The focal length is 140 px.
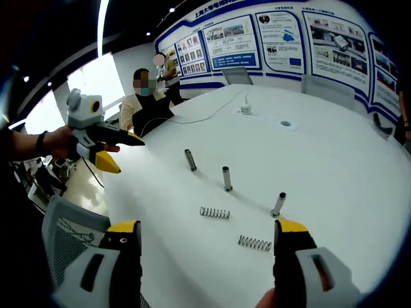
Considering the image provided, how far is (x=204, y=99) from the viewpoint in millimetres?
796

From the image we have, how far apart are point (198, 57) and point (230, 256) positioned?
3.369 m

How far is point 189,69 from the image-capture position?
2.888 meters

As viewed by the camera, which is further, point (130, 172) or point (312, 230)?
point (130, 172)

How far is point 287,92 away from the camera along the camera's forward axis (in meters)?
0.728

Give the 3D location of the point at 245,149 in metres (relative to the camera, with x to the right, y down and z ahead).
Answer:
(0.097, -0.026, 0.346)

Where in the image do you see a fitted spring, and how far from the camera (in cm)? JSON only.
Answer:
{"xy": [190, 159], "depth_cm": 29.9}

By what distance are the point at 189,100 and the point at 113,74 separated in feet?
13.251

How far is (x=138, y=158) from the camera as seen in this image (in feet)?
1.374

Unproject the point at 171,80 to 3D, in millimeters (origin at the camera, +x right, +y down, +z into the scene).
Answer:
(-665, -1435, 2109)

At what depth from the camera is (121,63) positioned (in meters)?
2.772

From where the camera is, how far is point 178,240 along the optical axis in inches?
7.65

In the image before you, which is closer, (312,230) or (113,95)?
(312,230)

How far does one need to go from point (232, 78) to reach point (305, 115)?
1197 mm

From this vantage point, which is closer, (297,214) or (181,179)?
(297,214)

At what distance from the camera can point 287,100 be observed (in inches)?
23.06

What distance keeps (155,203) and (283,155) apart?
31.9 centimetres

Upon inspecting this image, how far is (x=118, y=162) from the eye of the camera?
17.06 inches
